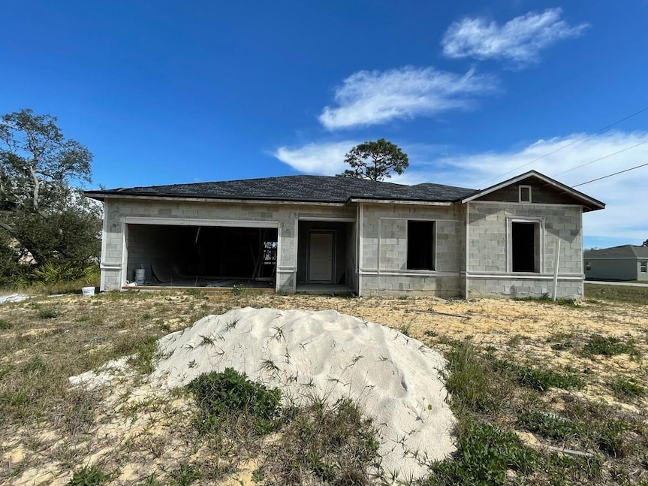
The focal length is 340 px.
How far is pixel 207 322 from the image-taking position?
15.2ft

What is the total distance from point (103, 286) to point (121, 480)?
33.9 ft

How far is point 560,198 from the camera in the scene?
11.1m

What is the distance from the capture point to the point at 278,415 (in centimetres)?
289

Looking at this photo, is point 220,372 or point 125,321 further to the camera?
point 125,321

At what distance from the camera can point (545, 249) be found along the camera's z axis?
11.1 metres

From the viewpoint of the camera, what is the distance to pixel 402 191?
42.9 ft

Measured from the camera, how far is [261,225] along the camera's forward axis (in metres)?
11.4

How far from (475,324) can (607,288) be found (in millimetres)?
19735

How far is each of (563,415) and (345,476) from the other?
213 centimetres

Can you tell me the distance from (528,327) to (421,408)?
4981mm

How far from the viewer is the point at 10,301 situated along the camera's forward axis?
8.95 meters

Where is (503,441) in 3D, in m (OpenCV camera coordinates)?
(1.32, 1.46, 2.46)

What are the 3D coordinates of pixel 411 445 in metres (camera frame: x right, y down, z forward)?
(0.64, 1.48, 2.47)

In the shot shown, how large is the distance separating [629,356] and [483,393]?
3271 mm

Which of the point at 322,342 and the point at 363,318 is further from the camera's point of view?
the point at 363,318

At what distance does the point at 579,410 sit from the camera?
3.00 meters

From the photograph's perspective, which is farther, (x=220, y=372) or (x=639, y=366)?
(x=639, y=366)

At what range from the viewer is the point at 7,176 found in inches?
869

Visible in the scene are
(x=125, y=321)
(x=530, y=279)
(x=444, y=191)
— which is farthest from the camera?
(x=444, y=191)

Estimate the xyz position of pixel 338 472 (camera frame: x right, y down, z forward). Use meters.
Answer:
(0.10, 1.51, 2.23)

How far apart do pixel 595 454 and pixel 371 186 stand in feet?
42.0

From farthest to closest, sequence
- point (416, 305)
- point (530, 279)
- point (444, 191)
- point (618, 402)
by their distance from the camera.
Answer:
point (444, 191)
point (530, 279)
point (416, 305)
point (618, 402)
